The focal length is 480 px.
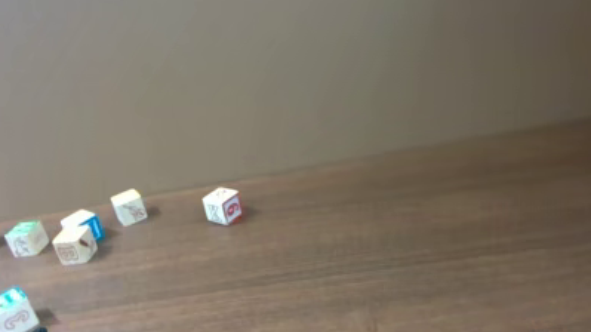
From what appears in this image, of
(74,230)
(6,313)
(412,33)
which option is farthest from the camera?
(412,33)

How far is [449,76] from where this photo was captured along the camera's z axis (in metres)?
0.61

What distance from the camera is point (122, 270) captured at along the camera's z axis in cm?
47.9

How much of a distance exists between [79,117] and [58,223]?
0.14 m

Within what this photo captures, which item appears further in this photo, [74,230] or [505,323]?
[74,230]

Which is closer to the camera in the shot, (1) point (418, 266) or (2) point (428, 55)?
(1) point (418, 266)

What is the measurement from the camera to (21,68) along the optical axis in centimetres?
56.6

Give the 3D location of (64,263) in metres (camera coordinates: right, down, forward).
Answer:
(-0.249, 0.105, 0.507)

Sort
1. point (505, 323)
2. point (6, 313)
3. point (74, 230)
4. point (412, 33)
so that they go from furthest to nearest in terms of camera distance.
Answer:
point (412, 33) > point (74, 230) > point (6, 313) > point (505, 323)

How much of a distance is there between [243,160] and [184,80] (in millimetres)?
127

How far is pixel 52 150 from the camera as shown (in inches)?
23.96

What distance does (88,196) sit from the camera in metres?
0.64

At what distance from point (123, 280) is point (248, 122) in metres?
0.25

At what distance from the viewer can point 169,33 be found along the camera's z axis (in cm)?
56.1

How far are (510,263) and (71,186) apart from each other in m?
0.53

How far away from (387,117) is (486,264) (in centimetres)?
26.8

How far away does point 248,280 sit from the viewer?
432mm

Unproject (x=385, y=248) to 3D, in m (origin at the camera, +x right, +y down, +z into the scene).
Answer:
(0.083, 0.076, 0.443)

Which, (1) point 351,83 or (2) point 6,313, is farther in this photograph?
(1) point 351,83

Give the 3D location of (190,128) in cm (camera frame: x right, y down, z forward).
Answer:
(-13.4, -4.8, 61.0)

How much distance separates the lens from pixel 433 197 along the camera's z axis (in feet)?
1.69

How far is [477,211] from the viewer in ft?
1.57

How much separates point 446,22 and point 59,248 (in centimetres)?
50.6
